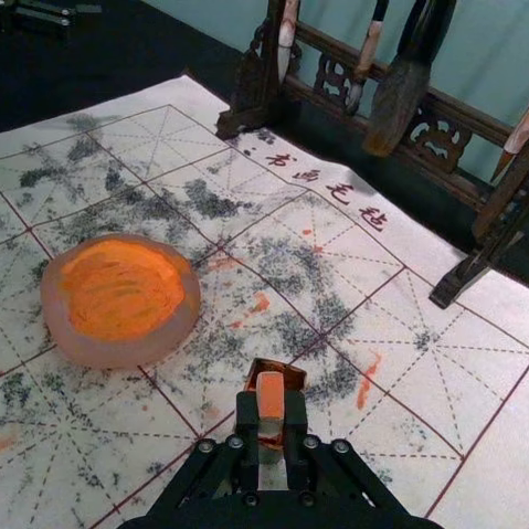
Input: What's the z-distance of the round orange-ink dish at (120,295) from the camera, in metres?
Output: Estimated at 0.266 m.
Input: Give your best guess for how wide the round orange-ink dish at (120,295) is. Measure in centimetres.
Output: I'd put it at 9.4 cm.
